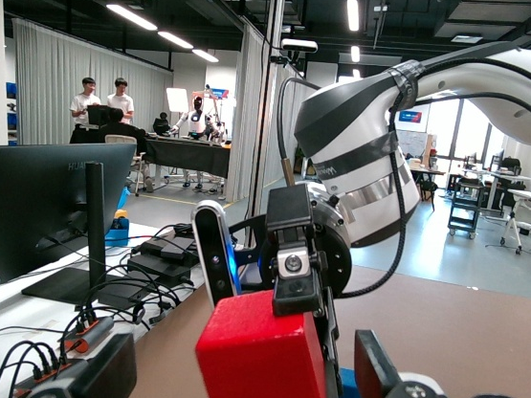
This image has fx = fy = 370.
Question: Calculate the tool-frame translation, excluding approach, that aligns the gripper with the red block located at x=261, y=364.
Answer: Move the gripper 0.006 m to the right and 0.028 m down.

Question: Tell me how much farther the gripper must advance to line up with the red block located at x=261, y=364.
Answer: The red block located at x=261, y=364: 0.029 m.

